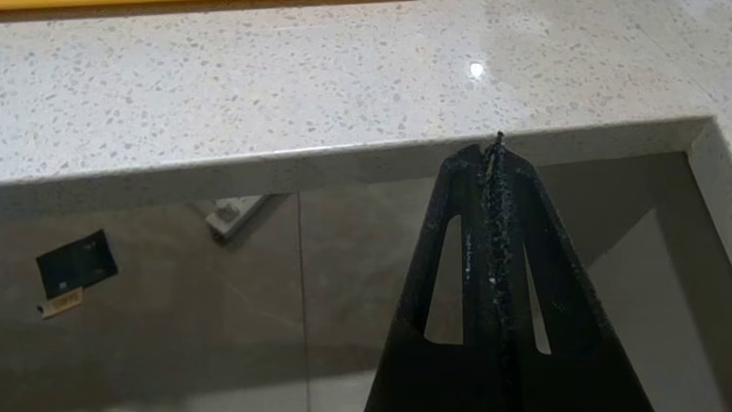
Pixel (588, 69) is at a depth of 0.328 m.
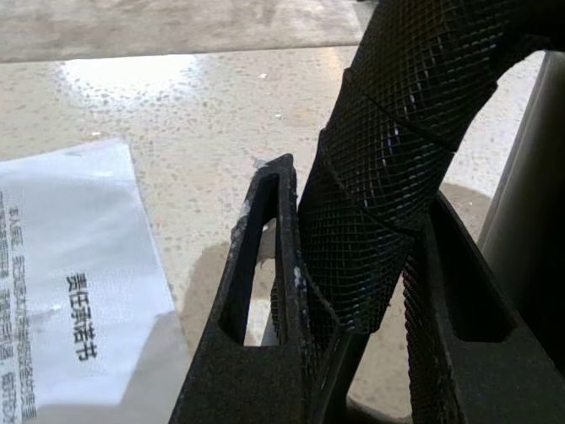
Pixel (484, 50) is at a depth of 0.082 m.
